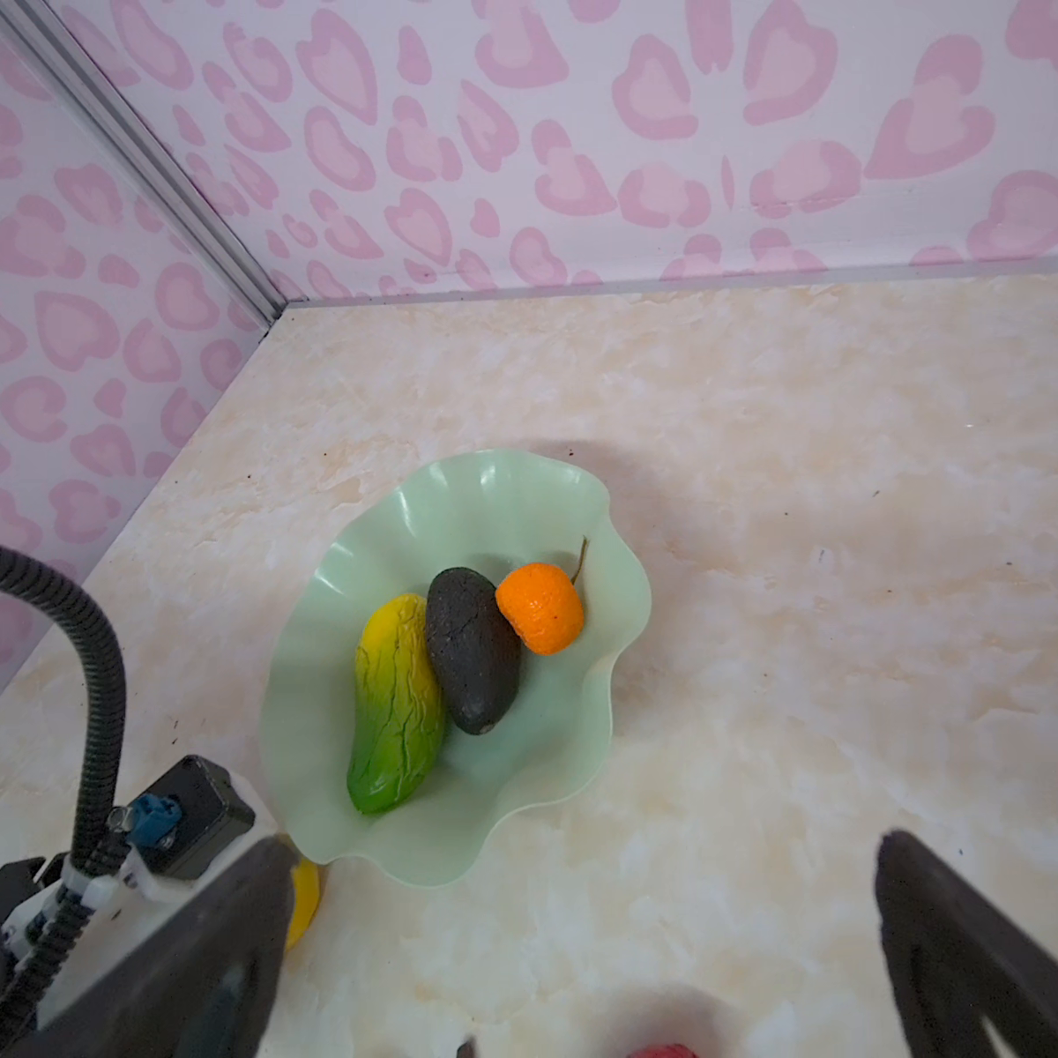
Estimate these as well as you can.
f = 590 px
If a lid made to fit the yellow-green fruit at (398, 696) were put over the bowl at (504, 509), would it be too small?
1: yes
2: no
1
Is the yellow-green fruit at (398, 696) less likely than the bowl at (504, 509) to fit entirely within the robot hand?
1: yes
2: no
2
